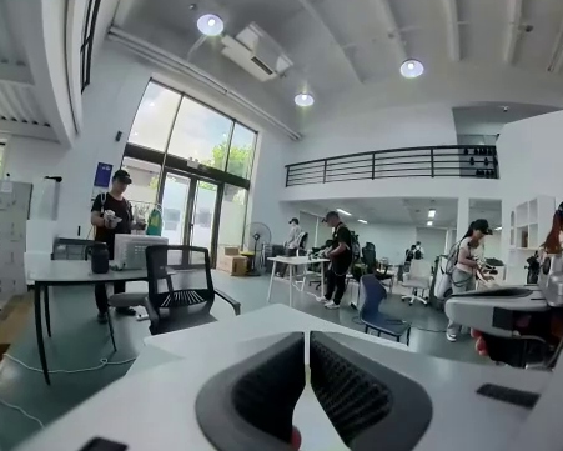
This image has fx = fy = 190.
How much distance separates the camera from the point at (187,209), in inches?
Around 189.1 in.
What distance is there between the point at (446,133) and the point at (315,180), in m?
I get 4.222 m.
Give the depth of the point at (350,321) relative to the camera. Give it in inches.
It's roughly 101.3 in from the lens.
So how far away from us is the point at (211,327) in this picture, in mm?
It's 709 mm away.
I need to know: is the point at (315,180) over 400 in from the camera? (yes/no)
No
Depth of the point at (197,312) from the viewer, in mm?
Estimated at 1353 mm.
